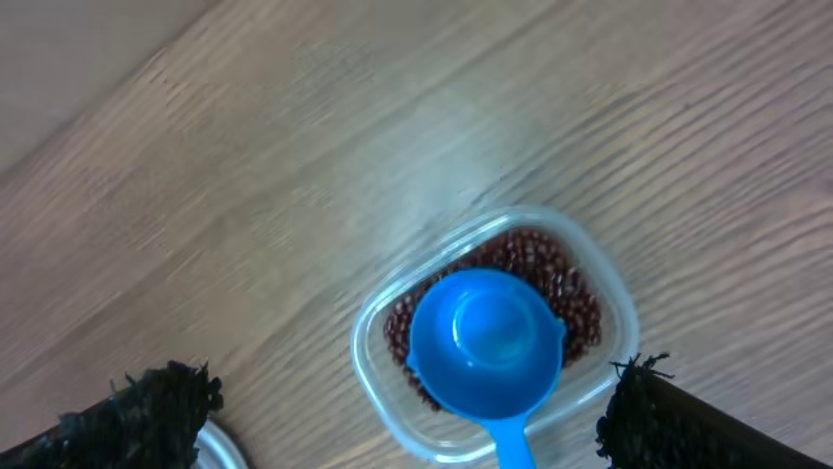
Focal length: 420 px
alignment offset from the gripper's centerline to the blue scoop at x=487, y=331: Right: 4.7 cm; down: 10.0 cm.
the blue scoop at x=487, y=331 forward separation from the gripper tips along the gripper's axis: 14.9 cm.
